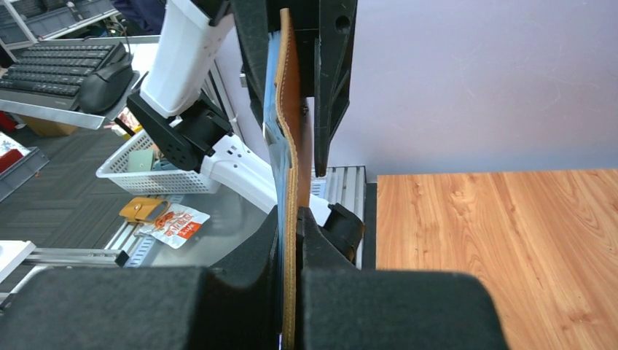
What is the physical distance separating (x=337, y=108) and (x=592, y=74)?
62.0cm

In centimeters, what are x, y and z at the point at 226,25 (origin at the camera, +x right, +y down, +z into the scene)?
(-8.1, -14.9, 31.6)

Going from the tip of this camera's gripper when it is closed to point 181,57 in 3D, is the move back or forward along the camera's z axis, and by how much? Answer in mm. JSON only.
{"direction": "forward", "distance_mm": 191}

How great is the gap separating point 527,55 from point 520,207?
280mm

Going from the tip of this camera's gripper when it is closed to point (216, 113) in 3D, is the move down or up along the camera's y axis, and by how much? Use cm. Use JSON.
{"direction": "up", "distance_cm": 10.8}

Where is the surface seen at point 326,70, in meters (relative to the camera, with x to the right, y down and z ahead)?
(0.011, -0.055, 0.168)

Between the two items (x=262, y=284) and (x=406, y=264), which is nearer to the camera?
(x=262, y=284)

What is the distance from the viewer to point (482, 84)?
1.976 feet

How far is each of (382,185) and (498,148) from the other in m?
0.259

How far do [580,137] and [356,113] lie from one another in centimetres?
45.4

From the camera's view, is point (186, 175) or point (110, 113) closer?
point (110, 113)

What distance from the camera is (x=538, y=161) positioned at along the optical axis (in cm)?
67.8

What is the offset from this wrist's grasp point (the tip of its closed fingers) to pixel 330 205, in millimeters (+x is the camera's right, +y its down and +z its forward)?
(43, 29, 331)

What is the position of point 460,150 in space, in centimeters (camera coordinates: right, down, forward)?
(34.4, -5.1, 69.8)

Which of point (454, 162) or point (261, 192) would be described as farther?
point (454, 162)

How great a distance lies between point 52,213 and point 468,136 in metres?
2.849

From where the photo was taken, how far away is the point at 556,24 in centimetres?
52.2

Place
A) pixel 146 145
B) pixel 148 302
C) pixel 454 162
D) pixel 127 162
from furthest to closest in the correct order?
pixel 146 145 > pixel 127 162 > pixel 454 162 > pixel 148 302

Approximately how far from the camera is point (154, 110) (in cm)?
40.5

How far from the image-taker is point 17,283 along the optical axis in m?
0.678

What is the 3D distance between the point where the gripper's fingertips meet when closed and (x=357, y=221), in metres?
0.343

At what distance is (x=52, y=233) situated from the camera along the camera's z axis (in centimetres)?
214.7

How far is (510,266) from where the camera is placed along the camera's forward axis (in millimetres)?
509

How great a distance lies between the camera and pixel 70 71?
51.9 cm

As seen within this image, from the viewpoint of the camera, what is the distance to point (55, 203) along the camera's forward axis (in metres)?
2.451

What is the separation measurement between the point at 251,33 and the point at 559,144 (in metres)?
0.735

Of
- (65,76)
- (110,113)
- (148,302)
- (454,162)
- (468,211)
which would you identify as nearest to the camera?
(148,302)
